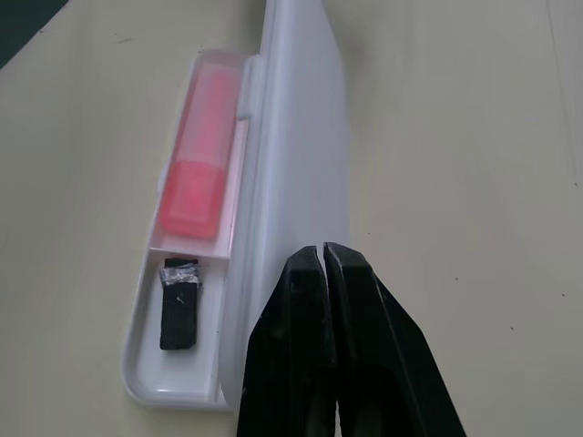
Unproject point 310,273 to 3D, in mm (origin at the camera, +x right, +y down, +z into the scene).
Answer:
(5, 11, 73)

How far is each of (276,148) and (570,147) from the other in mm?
295

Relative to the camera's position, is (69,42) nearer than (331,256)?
No

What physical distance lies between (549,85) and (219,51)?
0.936 feet

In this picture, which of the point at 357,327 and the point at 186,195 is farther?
the point at 186,195

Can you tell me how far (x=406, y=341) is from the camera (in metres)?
0.062

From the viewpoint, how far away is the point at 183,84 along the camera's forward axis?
0.212 meters

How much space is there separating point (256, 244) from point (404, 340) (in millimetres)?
44

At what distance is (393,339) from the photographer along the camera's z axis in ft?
0.203

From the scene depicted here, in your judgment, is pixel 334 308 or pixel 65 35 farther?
pixel 65 35

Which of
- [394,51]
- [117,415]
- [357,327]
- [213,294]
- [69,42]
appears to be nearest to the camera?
[357,327]

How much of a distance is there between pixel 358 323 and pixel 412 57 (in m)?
0.269

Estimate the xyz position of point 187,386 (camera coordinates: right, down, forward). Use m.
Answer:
(-0.041, 0.069, 0.147)

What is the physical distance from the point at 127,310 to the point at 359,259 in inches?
4.64

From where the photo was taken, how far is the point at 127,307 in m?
0.155

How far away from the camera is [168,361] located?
0.490ft

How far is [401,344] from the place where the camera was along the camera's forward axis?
0.201 feet

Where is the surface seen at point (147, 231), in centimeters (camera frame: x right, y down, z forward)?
(-6.7, 0.6, 17.2)

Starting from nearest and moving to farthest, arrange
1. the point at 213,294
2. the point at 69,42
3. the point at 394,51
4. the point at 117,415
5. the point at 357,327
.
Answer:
the point at 357,327 → the point at 117,415 → the point at 213,294 → the point at 69,42 → the point at 394,51

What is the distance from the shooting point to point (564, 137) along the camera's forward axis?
28.9 cm

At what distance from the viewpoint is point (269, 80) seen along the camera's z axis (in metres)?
0.123

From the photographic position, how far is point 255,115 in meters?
0.120
